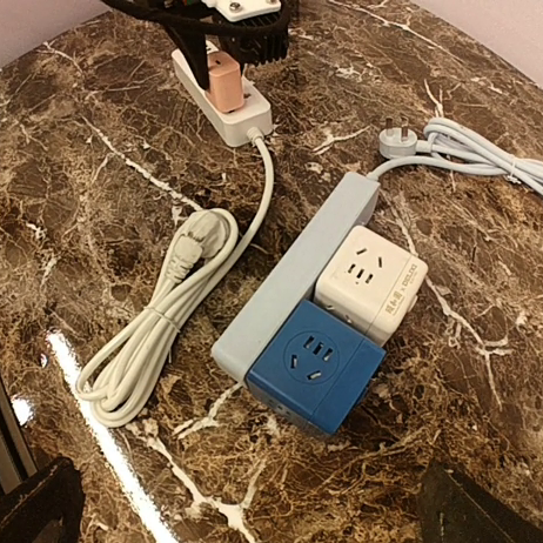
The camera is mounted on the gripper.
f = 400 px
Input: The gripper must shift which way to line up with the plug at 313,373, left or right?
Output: Right, no doubt.
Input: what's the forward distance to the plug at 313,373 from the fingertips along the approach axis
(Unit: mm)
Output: I'd say 112 millimetres.
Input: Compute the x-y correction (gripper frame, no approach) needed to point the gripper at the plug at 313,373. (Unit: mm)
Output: It's 34 millimetres right and 50 millimetres down.
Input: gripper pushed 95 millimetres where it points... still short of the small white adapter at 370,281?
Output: yes
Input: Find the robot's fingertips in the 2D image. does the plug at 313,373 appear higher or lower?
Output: The plug at 313,373 is higher in the 2D image.
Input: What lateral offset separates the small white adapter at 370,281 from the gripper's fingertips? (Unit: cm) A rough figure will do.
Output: That's 7 centimetres right.
